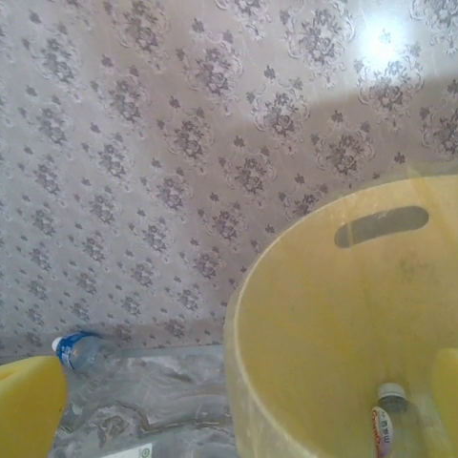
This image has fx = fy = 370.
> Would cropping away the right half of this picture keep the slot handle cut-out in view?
no
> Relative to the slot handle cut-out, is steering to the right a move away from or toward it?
toward
